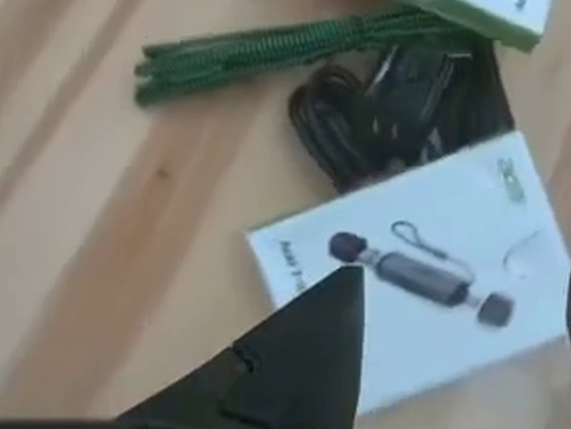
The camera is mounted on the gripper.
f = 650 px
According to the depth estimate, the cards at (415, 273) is 250 millimeters from the camera.
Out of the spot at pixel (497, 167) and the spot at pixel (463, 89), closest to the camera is the spot at pixel (497, 167).
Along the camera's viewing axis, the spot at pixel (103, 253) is 294 millimeters out.
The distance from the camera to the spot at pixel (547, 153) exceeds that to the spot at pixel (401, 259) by 51 millimeters.
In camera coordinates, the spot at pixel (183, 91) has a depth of 300 millimeters.
